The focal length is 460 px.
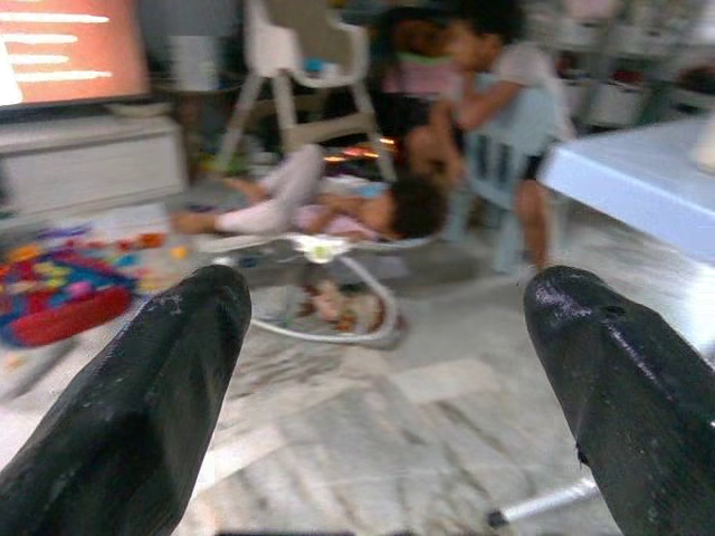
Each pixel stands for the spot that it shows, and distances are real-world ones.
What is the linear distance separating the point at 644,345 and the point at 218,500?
957 millimetres

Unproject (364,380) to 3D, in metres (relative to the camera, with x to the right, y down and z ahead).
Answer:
(0.010, 0.277, 1.116)

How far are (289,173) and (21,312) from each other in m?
0.79

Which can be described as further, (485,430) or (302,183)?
(302,183)

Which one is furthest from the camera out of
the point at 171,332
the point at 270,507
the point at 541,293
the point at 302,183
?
the point at 302,183

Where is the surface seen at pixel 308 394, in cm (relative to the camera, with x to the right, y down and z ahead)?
(-12.1, 29.8, 106.6)

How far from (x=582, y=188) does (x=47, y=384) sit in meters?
1.14

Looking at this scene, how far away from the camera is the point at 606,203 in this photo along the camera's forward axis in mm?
451

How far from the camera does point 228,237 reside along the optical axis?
46.73 inches

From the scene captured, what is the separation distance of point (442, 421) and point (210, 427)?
3.379ft

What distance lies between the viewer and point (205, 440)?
3.19 inches

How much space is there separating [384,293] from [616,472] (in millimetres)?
1053

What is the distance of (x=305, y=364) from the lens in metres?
1.14

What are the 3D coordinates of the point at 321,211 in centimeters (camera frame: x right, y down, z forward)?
(-10.7, -15.2, 123.7)

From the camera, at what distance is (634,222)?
0.43m

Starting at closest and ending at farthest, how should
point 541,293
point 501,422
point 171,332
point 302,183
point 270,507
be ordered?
1. point 171,332
2. point 541,293
3. point 270,507
4. point 501,422
5. point 302,183

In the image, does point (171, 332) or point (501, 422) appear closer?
point (171, 332)

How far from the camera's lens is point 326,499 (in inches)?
34.60

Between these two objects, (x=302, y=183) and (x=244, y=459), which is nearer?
(x=244, y=459)

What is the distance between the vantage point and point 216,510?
0.85 metres

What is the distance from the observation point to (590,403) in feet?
0.25

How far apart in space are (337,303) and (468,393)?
0.41 metres

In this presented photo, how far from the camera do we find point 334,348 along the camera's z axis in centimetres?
119.5
